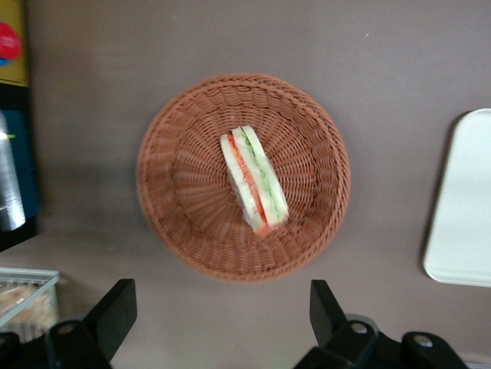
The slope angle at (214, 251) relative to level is 50 degrees.
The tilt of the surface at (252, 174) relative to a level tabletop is 44 degrees.
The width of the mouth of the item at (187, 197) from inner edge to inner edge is 28 centimetres.
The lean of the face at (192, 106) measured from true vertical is 30 degrees.
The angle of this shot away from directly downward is 14 degrees.
